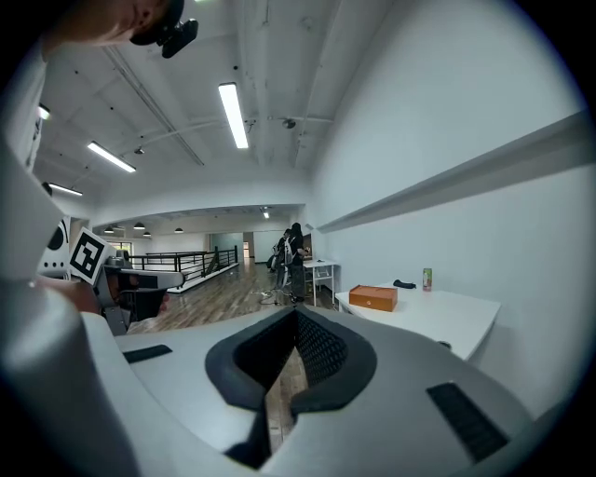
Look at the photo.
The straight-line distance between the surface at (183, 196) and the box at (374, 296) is 4.19 meters.
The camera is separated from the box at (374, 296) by 0.64 meters.
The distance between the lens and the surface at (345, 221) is 2.19 meters.
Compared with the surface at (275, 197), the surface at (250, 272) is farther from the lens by 1.65 meters.
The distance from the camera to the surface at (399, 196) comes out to 1.05 meters.
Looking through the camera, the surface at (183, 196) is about 2.91 meters away.
